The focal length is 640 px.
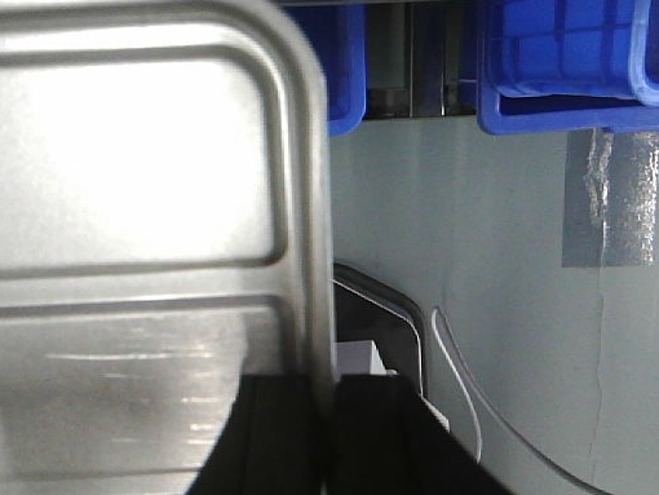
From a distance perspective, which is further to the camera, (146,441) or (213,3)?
(146,441)

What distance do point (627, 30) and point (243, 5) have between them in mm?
460

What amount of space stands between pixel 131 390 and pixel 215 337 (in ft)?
0.072

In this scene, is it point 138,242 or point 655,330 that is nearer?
point 138,242

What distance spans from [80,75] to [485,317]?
1010mm

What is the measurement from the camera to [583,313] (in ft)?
3.641

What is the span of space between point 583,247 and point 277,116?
3.448ft

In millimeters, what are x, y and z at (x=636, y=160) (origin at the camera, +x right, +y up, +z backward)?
(482, 136, -1020)

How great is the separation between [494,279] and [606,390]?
1.008 ft

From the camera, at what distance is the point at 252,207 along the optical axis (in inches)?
4.79

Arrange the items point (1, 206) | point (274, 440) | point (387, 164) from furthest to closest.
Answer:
point (387, 164), point (1, 206), point (274, 440)

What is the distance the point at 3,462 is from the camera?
14.0 centimetres

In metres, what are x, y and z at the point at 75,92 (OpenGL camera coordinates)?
(-0.046, 0.028, -0.114)

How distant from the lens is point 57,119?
114 mm

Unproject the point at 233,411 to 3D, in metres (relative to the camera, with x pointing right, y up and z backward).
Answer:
(-0.016, -0.027, -0.104)

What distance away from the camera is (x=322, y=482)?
0.322 feet

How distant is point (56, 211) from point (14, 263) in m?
0.014

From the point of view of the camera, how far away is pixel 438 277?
1044 mm

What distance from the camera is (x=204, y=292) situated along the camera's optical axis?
12.6 centimetres

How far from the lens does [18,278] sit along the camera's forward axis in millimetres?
125

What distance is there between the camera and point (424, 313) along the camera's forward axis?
1033mm

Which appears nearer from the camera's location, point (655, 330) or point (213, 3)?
point (213, 3)

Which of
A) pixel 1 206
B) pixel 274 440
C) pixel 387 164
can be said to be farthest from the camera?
pixel 387 164
